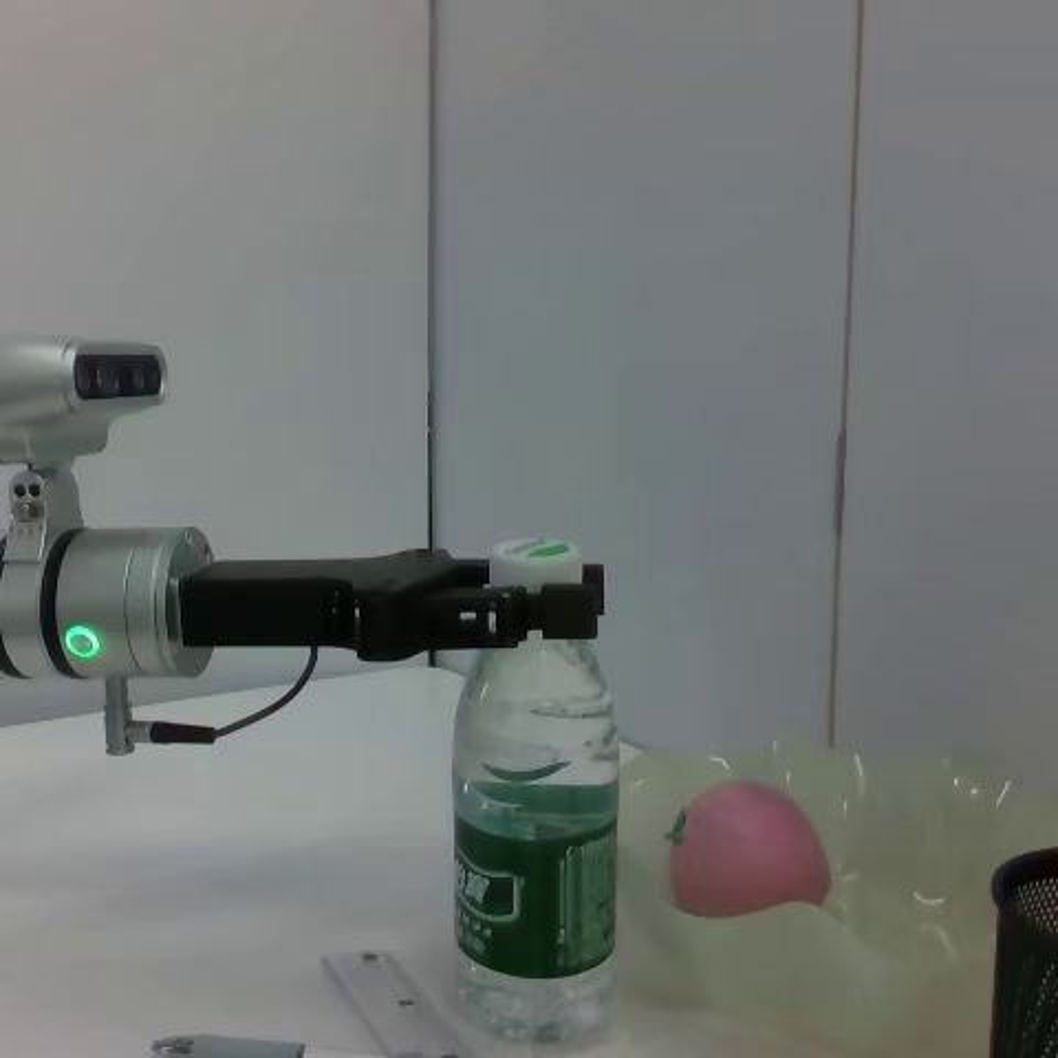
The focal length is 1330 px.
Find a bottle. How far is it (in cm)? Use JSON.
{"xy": [536, 732], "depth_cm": 47.0}
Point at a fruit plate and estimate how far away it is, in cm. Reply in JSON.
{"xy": [878, 970], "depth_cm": 44.7}
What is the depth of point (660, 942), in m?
0.524
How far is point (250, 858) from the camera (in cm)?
66.6
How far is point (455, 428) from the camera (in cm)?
98.6
